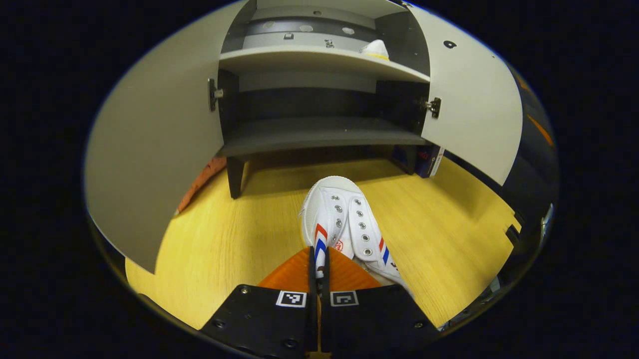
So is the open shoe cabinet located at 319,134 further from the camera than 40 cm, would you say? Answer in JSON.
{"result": false}
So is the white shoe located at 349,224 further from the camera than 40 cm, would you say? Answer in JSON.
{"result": false}
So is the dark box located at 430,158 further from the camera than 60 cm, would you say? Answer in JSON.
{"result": false}
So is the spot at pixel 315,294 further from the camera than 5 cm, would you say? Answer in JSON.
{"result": true}
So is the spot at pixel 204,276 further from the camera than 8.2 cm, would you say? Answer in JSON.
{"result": true}
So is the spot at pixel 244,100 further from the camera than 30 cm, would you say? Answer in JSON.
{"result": true}
